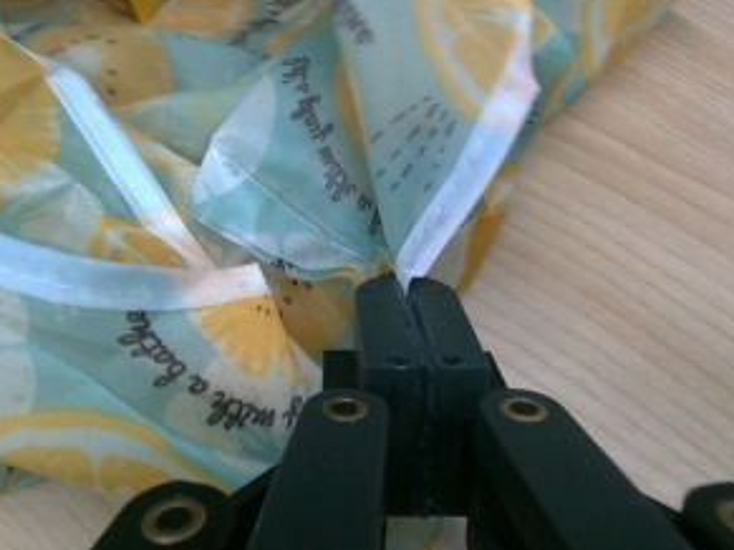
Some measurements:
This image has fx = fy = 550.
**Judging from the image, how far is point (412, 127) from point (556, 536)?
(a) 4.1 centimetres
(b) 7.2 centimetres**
(b)

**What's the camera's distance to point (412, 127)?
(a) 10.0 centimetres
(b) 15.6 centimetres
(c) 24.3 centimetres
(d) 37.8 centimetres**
(a)

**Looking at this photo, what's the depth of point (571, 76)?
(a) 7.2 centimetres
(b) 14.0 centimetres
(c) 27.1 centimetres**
(b)

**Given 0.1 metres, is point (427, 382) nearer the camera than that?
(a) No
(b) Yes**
(b)

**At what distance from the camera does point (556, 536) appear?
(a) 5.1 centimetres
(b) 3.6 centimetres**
(a)

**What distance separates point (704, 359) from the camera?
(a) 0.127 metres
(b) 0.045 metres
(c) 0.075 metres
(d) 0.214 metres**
(a)

